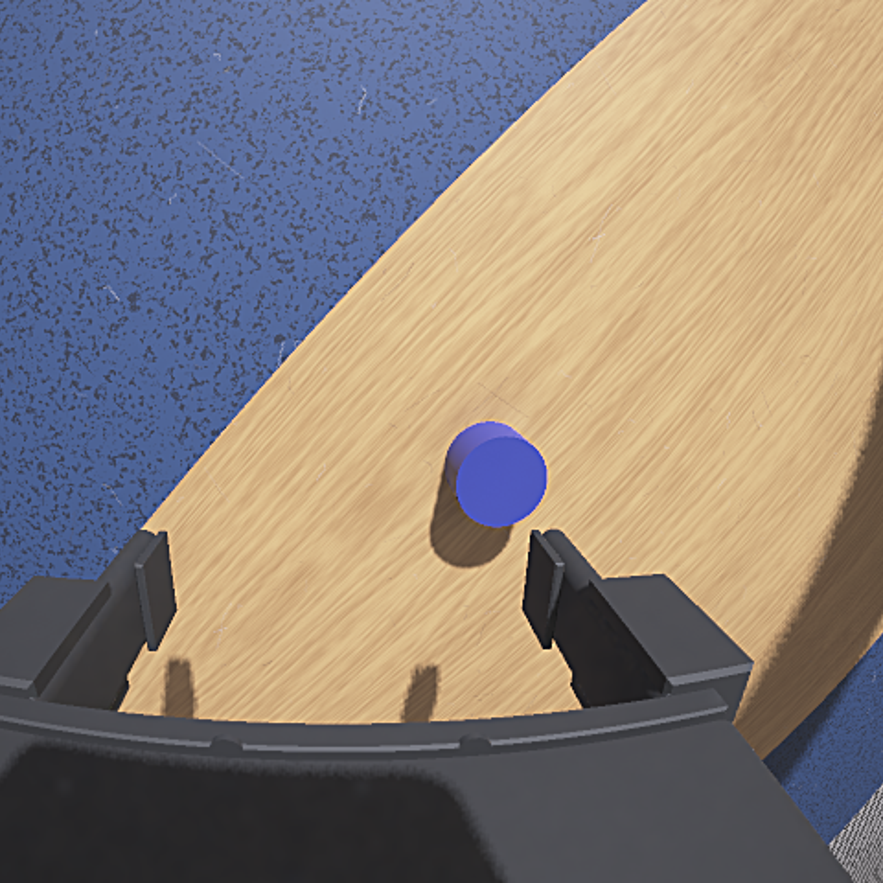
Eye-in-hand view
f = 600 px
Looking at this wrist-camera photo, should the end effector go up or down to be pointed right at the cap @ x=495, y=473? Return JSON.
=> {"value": "up"}
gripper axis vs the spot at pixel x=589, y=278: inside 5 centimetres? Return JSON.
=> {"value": false}
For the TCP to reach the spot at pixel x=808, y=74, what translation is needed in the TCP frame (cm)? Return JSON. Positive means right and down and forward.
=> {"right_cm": 20.5, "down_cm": -18.5, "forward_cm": 7.4}
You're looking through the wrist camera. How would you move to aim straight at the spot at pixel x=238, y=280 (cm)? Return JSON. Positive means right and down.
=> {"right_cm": -3.7, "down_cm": -7.5}
